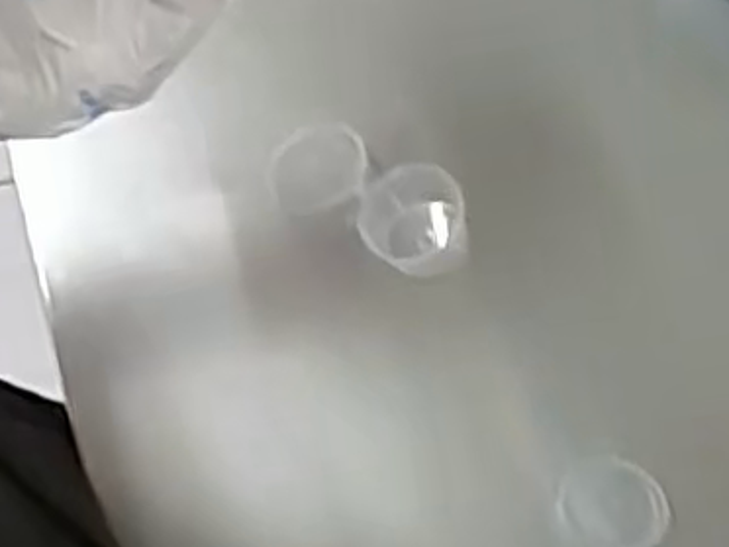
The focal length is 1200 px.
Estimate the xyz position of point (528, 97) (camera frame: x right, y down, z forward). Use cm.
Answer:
(9.8, -10.4, 71.6)

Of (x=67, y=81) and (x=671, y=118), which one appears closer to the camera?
(x=67, y=81)

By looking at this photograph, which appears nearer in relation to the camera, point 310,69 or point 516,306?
point 310,69

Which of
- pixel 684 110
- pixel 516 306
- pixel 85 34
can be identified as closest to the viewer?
pixel 85 34

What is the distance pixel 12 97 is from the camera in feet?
1.423

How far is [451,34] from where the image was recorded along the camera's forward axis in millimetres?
708

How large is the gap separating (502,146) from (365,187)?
171 millimetres

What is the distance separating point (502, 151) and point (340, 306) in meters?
0.157

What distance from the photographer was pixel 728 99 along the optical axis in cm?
67.6

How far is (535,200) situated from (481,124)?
6.0cm

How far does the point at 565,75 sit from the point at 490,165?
0.242 ft

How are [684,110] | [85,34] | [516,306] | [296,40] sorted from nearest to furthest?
[85,34] < [296,40] < [684,110] < [516,306]

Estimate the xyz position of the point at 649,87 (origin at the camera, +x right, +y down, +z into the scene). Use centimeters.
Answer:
(16.6, -10.8, 69.3)

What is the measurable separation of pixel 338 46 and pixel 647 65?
0.190 metres

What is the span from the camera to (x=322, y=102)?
2.051ft

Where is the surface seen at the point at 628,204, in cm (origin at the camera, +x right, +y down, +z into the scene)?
(16.2, -4.2, 73.0)

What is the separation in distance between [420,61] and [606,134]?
11.8 cm

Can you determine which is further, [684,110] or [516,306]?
[516,306]

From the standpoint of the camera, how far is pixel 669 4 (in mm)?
674

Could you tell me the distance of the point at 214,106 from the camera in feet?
2.105

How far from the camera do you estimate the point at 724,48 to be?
66.9cm

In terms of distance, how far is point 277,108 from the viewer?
0.629 metres

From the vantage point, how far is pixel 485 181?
0.748 m
